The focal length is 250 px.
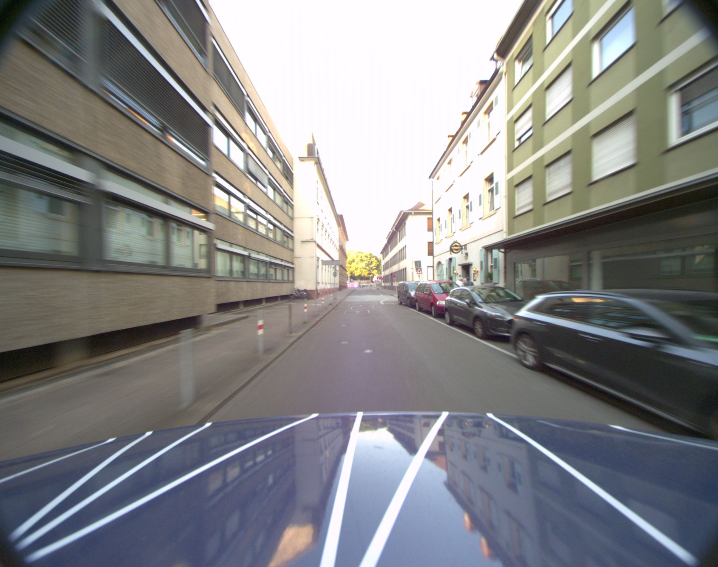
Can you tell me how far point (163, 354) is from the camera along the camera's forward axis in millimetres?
5868

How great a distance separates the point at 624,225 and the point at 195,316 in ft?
38.2

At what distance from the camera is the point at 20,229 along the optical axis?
470 inches

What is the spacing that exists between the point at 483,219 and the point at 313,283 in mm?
16287

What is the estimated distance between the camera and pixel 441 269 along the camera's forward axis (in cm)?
2228

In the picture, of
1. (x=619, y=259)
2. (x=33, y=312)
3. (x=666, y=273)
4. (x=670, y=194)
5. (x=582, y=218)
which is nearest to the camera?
(x=33, y=312)

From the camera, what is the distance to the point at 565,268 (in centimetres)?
1177

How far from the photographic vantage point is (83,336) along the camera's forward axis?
4134mm

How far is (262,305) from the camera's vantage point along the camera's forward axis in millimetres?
17614

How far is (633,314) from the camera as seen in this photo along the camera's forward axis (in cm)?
300

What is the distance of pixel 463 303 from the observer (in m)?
8.40

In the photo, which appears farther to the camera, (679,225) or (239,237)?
(239,237)

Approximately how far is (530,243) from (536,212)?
4.74ft

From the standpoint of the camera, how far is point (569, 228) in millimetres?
7007

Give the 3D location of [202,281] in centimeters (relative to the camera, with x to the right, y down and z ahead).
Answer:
(-448, -13, 714)

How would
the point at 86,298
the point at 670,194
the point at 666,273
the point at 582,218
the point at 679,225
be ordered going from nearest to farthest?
the point at 86,298 → the point at 670,194 → the point at 679,225 → the point at 582,218 → the point at 666,273

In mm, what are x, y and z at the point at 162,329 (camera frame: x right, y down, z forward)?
(-4895, 1074, 6241)

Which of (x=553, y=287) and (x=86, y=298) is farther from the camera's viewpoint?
(x=553, y=287)

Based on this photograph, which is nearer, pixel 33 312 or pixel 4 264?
pixel 4 264

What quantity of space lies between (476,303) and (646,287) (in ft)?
30.6

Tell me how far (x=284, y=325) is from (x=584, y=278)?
1038 cm

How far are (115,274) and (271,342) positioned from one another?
12.2ft

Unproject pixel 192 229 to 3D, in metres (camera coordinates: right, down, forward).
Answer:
(-4.45, -1.49, 6.67)
